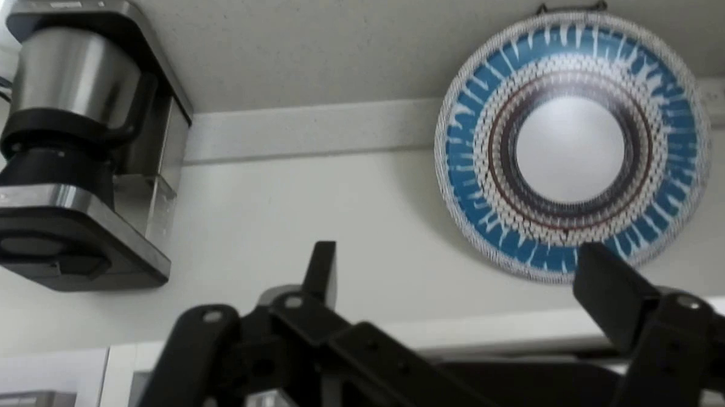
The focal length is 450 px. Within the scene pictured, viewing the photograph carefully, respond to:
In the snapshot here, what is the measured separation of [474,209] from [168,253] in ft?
1.629

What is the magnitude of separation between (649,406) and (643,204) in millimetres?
742

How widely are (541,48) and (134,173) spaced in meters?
0.658

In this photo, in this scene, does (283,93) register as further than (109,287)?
Yes

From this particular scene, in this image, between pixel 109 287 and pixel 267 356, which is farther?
pixel 109 287

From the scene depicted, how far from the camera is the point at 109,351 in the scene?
0.301m

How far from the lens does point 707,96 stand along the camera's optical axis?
0.840 meters

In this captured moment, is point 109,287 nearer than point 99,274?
No

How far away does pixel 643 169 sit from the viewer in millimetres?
702

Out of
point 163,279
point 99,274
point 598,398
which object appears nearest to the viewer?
point 598,398

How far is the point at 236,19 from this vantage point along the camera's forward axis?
0.661 m

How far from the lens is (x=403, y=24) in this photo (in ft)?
2.282

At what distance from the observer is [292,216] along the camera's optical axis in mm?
765

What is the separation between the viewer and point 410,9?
0.671m

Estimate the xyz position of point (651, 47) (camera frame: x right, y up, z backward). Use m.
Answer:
(0.458, 0.247, -0.701)

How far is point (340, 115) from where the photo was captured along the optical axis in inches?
33.42

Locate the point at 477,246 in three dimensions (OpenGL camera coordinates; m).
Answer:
(0.179, -0.068, -0.692)

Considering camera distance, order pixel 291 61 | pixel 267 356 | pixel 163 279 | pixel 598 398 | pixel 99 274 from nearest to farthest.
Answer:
1. pixel 598 398
2. pixel 267 356
3. pixel 99 274
4. pixel 163 279
5. pixel 291 61

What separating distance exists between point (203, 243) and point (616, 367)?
617 millimetres

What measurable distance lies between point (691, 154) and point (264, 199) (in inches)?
27.49

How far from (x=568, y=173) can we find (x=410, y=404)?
71.6 centimetres

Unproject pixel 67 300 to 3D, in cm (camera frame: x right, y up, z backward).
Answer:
(-45.8, -15.1, -70.1)

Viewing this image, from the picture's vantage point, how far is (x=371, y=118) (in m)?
0.847
